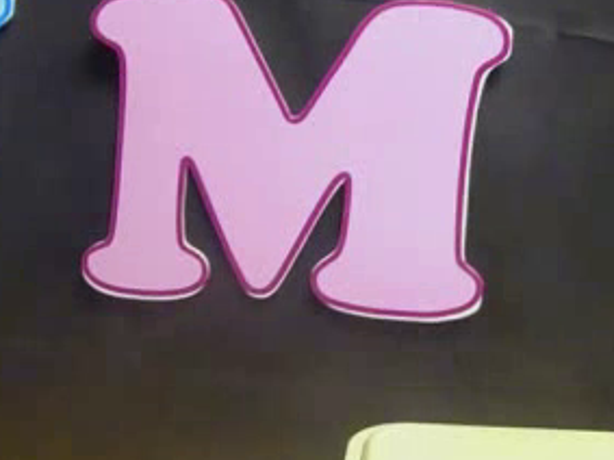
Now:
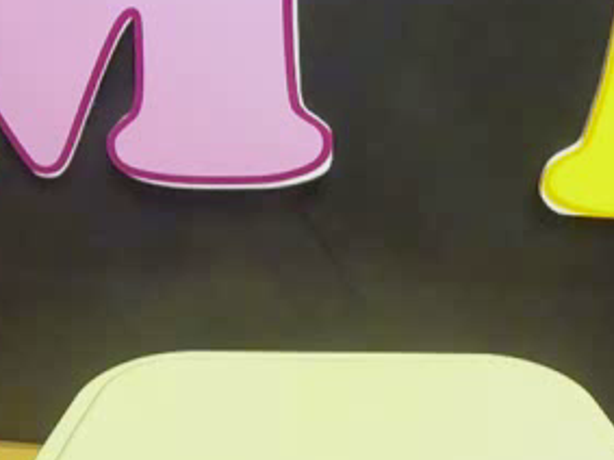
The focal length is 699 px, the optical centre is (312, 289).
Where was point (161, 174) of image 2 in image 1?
[349, 304]
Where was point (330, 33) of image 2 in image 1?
[487, 204]
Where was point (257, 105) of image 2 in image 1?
[431, 258]
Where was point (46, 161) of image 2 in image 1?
[258, 284]
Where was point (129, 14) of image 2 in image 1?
[342, 176]
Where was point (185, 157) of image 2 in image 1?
[370, 293]
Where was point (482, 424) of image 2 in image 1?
out of view
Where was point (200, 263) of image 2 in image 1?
[366, 375]
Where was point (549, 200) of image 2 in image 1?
out of view
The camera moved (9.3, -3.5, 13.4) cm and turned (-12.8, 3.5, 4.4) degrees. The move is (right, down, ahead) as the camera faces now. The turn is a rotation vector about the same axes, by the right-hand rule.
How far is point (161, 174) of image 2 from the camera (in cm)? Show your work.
Match in image 1: (349, 304)
Lens distortion: too large to triangulate
Estimated depth ~ 45.6 cm
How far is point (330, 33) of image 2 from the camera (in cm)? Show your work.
Match in image 1: (487, 204)
Lens distortion: too large to triangulate
Estimated depth ~ 41.1 cm
